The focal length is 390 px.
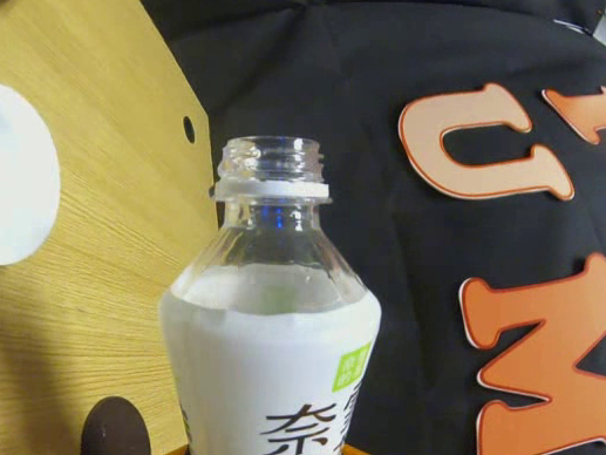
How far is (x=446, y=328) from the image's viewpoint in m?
0.478

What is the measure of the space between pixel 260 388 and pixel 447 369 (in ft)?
1.524

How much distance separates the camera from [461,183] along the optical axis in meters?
0.569

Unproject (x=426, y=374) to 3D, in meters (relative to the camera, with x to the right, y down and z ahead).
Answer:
(0.174, 0.218, 0.455)

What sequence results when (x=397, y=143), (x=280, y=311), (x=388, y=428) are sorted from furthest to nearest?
(x=397, y=143), (x=388, y=428), (x=280, y=311)

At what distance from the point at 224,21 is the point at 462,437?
85.2cm

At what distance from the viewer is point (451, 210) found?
21.92 inches

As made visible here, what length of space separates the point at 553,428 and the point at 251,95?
0.762 meters

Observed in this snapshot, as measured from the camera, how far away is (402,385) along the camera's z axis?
17.90 inches

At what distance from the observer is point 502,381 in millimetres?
424

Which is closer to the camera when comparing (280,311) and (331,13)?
(280,311)

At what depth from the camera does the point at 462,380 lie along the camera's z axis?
0.440m

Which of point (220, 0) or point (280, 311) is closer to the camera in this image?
point (280, 311)

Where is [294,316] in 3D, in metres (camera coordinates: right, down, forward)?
(-0.002, 0.021, 0.077)

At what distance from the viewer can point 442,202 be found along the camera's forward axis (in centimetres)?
56.5

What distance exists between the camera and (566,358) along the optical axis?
16.38 inches
